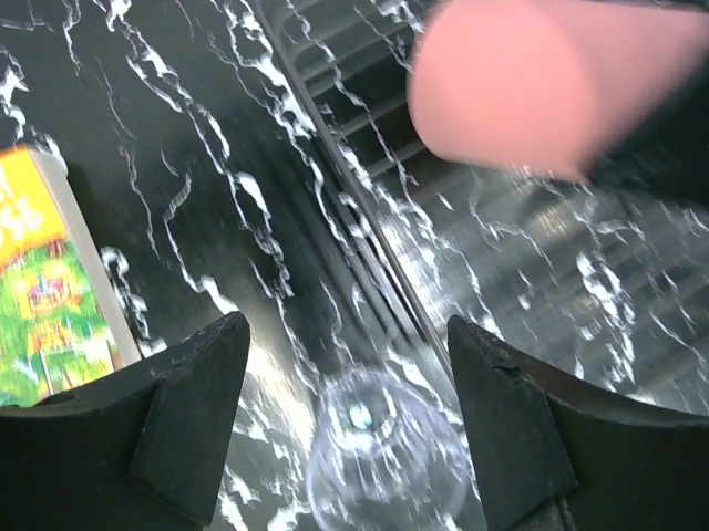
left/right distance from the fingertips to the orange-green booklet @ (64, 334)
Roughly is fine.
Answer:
For the orange-green booklet @ (64, 334): 17 cm to the left.
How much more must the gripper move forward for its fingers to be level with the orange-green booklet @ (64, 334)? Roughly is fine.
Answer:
5 cm in the pointing direction.
